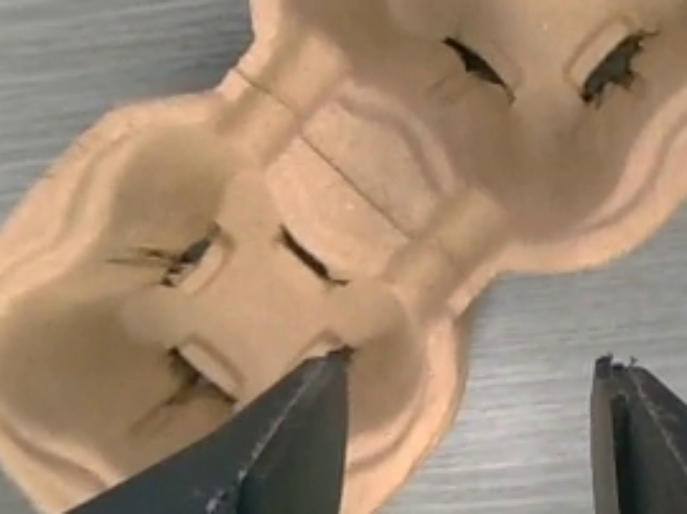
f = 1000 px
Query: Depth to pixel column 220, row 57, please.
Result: 27.4 cm
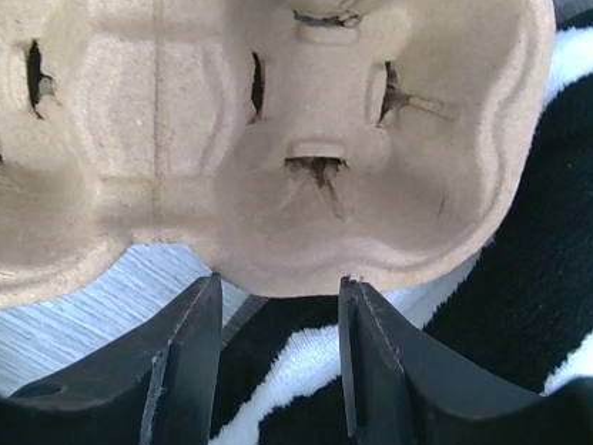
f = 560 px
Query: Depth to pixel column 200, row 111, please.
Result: 13.3 cm
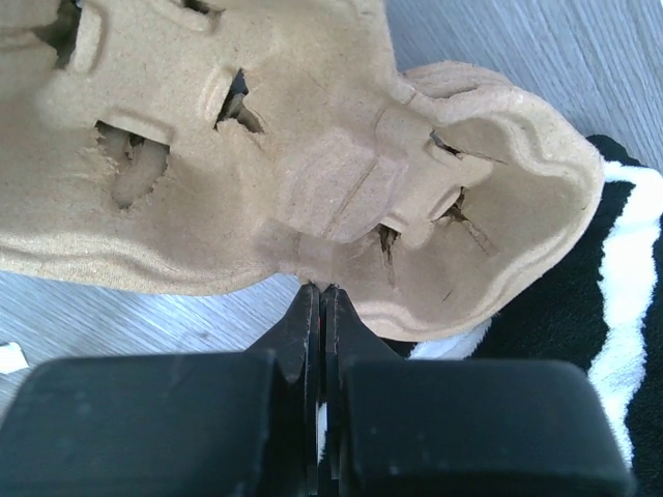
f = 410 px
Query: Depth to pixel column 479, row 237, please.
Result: 14.4 cm
